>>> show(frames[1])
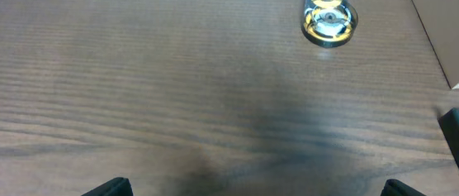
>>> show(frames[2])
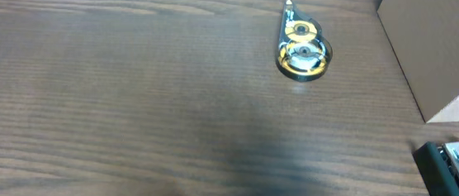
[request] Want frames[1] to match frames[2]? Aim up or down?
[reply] up
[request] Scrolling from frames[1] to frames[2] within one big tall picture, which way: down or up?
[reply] up
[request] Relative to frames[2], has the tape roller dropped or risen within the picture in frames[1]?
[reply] risen
